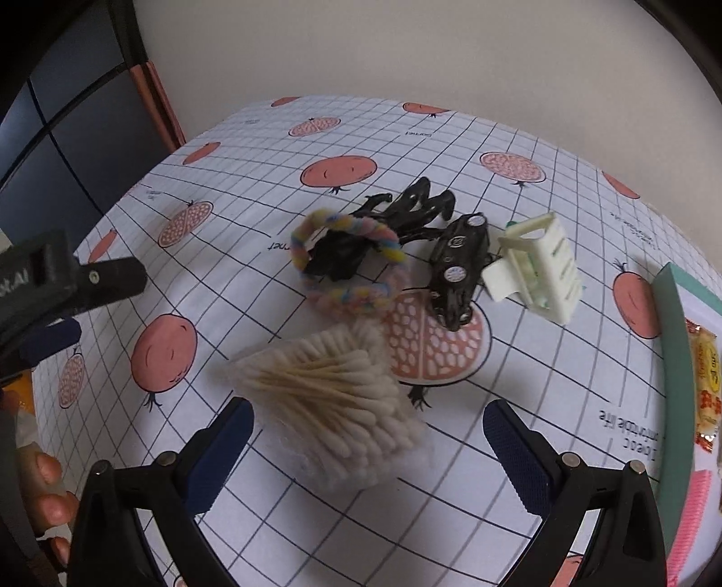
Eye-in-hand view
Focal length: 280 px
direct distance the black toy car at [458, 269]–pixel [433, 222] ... 7.6 cm.
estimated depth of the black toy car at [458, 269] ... 12.2 cm.
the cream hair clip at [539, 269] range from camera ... 10.8 cm.
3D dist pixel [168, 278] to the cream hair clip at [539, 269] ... 26.0 cm.
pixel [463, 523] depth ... 9.5 cm.
